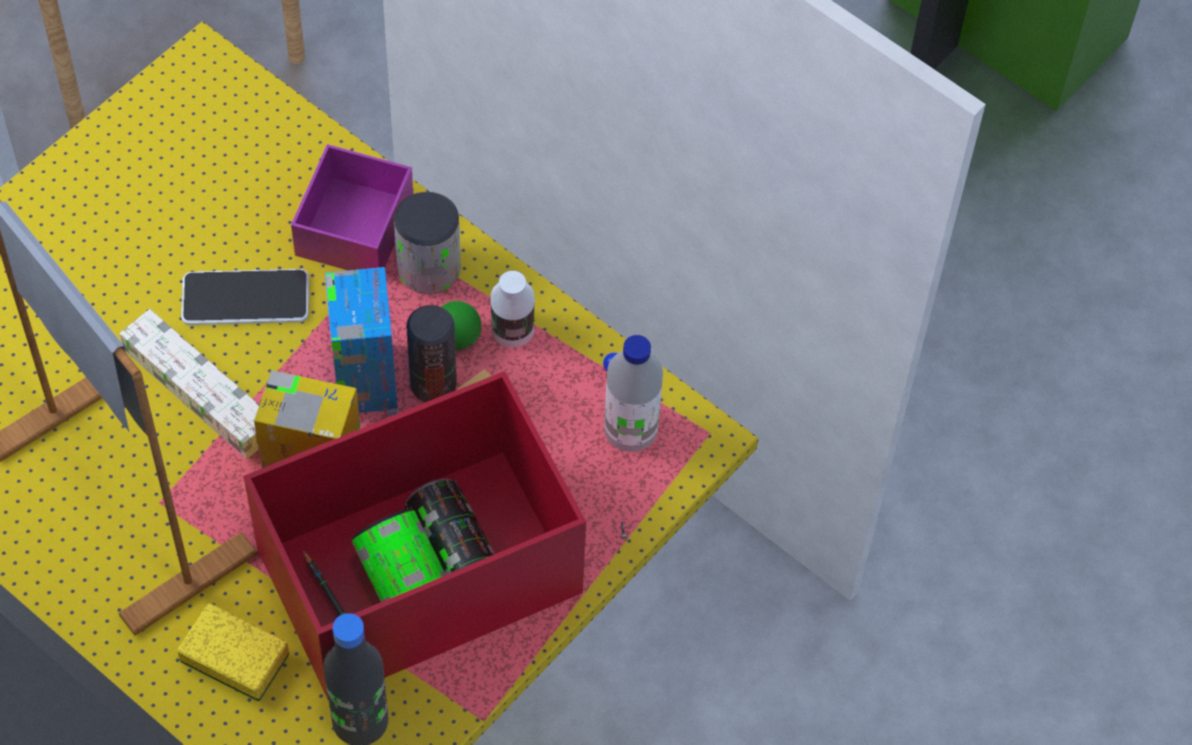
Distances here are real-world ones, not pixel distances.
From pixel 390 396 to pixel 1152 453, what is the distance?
5.024ft

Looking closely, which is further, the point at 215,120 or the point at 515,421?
the point at 215,120

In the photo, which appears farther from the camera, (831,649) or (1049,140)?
(1049,140)

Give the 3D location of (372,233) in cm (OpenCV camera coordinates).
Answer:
(-26.3, -16.4, 306.7)

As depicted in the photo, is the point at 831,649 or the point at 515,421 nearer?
the point at 515,421

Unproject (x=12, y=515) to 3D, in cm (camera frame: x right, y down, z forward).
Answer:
(-64.3, 15.8, 286.9)

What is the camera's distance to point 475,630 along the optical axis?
2.790 metres

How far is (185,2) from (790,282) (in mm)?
1503

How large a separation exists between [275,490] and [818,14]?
796mm

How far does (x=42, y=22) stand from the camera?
14.312 ft

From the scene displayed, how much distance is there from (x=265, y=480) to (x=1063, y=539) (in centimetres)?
159.3

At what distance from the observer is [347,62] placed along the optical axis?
4.337m

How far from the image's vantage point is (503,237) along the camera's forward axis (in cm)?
383.4

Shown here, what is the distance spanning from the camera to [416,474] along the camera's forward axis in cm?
287.0

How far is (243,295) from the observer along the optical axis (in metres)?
3.012

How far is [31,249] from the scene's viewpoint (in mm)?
2502

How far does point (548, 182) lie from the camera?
142.24 inches
